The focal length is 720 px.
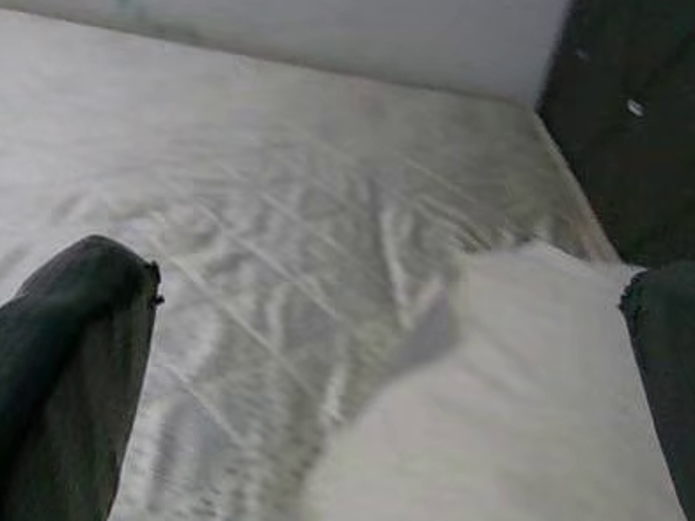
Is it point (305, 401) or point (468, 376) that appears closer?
point (468, 376)

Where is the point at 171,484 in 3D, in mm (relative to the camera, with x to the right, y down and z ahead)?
(-128, 162, 526)

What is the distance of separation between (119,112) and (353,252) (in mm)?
432

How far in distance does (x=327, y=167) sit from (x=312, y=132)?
0.365 feet

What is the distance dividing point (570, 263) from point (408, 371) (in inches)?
8.31

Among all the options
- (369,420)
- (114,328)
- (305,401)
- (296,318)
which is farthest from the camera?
(296,318)

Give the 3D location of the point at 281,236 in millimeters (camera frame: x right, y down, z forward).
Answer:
(-76, -27, 828)

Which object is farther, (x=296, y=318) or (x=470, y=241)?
(x=470, y=241)

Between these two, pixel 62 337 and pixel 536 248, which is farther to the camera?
pixel 536 248

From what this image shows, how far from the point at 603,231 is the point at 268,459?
1.989 feet

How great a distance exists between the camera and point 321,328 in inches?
27.90

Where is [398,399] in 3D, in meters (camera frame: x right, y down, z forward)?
(0.032, 0.089, 0.469)

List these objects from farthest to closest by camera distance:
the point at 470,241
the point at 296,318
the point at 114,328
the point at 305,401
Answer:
the point at 470,241, the point at 296,318, the point at 305,401, the point at 114,328

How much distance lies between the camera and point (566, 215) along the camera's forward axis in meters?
0.999

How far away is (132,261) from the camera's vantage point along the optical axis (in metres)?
0.092

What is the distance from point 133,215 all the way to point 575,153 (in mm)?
669

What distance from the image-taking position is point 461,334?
0.519 metres

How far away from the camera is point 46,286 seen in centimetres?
7.8

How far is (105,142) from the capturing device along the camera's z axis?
0.940 meters

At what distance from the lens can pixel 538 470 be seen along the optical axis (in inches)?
15.54

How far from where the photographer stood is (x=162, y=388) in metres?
0.602

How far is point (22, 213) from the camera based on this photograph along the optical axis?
775mm

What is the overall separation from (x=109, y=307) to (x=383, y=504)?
339 millimetres
